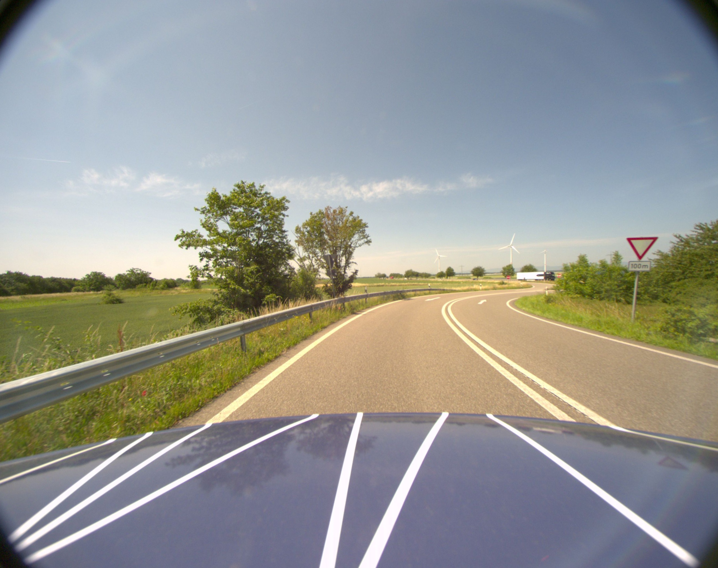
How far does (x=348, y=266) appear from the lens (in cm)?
2208

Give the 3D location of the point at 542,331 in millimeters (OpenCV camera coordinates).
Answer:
(6424, 1571, 8893)

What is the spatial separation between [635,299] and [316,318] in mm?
30040

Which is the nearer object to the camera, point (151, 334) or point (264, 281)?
point (264, 281)

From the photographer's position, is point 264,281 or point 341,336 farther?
point 264,281

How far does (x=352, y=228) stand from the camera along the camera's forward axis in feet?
67.7

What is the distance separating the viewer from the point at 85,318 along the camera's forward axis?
3280 centimetres

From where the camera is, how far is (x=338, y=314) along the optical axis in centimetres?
1062

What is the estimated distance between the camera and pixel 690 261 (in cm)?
2421

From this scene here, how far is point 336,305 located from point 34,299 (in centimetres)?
10580

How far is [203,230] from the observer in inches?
469

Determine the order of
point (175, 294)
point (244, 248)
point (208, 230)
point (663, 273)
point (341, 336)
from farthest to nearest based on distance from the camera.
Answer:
point (175, 294), point (663, 273), point (208, 230), point (244, 248), point (341, 336)

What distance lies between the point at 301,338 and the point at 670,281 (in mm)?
38926

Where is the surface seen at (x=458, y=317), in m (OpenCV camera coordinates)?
(4.65, 1.47, 11.91)

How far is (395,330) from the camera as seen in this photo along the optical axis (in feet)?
29.0

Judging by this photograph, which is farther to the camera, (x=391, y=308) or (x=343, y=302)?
(x=391, y=308)

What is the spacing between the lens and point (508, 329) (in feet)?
30.5

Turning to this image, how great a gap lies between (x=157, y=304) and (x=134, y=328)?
1135 inches

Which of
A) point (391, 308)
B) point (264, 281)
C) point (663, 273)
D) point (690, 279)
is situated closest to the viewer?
point (264, 281)

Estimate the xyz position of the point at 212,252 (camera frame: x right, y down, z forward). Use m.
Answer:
(-5.71, -1.33, 9.74)

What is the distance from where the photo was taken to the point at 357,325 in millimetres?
9884

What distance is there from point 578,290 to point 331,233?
24.9 m

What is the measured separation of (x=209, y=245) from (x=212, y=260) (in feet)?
2.04
